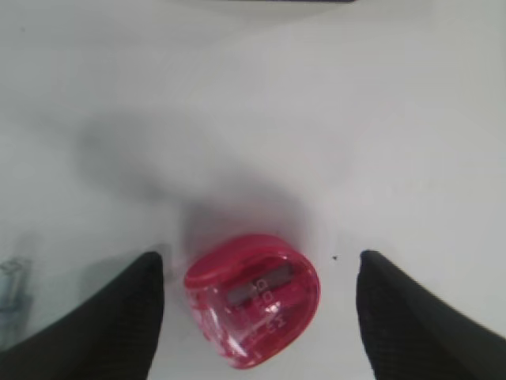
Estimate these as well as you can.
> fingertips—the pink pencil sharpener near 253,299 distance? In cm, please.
0.6 centimeters
